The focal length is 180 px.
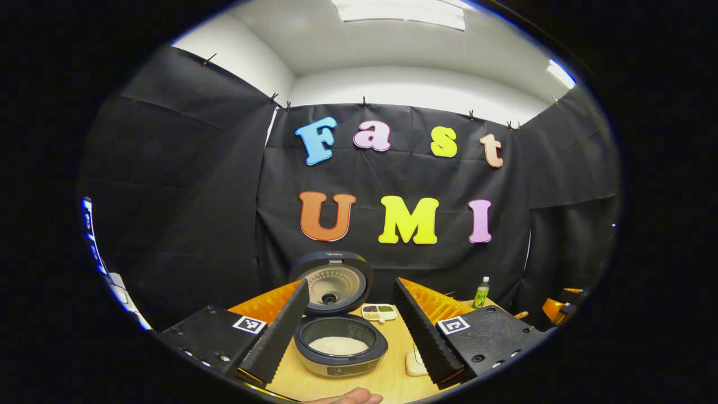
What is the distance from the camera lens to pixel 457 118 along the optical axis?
985 millimetres

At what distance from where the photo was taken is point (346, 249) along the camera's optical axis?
0.907 meters

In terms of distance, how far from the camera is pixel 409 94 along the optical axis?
4.093 feet

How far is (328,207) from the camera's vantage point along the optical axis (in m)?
0.950

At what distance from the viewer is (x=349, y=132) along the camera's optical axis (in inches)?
40.69

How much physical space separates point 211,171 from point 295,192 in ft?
1.618

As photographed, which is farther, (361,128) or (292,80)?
(292,80)

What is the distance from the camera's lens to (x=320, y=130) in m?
1.054

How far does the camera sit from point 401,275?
2.912 feet

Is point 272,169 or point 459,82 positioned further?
point 459,82

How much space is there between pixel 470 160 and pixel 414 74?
4.185 ft

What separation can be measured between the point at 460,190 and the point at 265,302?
42.00 inches

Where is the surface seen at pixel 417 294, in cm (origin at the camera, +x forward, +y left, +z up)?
(11.3, -4.5, -7.8)

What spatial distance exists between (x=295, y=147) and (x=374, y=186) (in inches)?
22.15

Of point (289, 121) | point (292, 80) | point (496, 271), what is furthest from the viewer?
point (292, 80)

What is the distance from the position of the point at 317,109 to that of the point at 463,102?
4.087 ft

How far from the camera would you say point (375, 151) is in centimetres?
100.2

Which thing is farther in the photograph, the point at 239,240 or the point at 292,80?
the point at 292,80

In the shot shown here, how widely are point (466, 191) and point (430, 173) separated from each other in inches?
9.83

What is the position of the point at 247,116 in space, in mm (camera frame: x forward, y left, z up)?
(787, 646, 573)

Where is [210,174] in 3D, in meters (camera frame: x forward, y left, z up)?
(0.636, 0.709, 0.158)

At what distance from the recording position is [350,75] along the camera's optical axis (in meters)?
1.417

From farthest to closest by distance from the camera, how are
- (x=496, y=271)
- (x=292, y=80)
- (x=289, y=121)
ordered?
(x=292, y=80), (x=289, y=121), (x=496, y=271)
